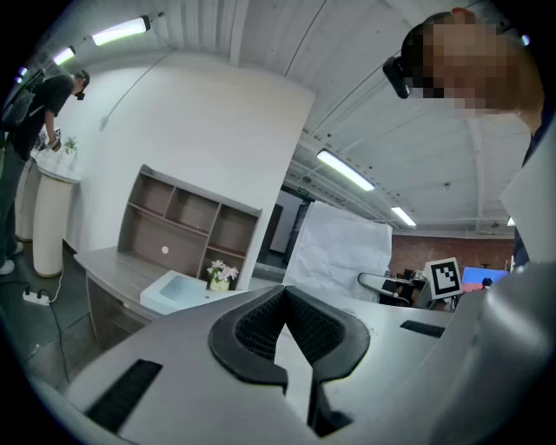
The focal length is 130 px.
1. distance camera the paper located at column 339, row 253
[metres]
0.275 m
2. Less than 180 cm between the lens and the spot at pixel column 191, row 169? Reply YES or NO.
YES
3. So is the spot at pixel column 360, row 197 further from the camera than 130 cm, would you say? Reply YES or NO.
YES
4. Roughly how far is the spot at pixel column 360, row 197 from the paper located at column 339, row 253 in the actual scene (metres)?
3.588 m
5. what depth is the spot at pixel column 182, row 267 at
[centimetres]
77.3 cm
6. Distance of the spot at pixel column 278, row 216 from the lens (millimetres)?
4450 mm
